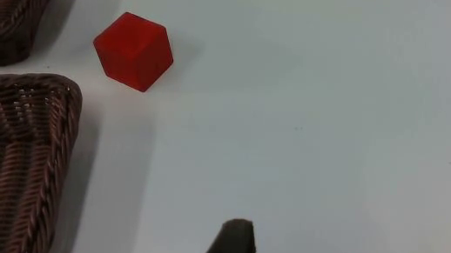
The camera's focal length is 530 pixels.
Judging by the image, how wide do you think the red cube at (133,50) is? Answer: 6.8 centimeters
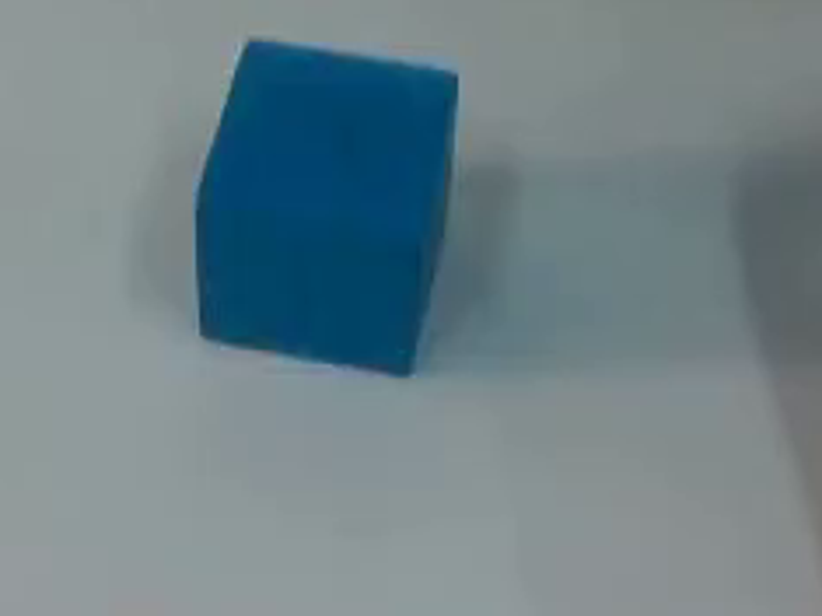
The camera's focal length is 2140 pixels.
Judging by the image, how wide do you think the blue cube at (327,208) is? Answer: 5.1 centimeters
